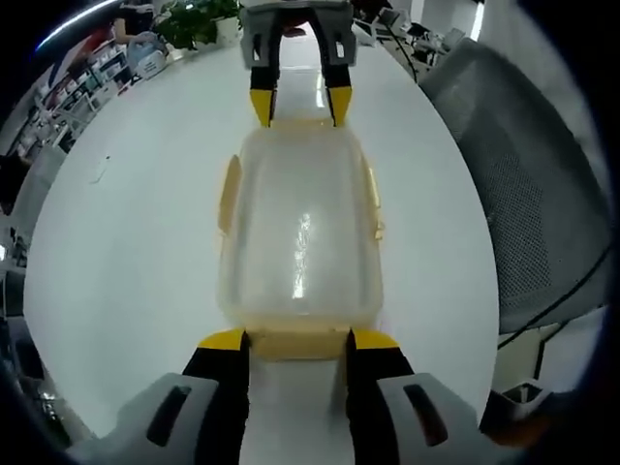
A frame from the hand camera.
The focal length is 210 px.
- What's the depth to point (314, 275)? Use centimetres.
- 14.1 cm
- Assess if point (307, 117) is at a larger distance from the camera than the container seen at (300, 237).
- yep
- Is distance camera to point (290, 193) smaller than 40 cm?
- yep
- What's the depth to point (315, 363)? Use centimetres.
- 12.3 cm
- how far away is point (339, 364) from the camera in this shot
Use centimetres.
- 12.2 cm
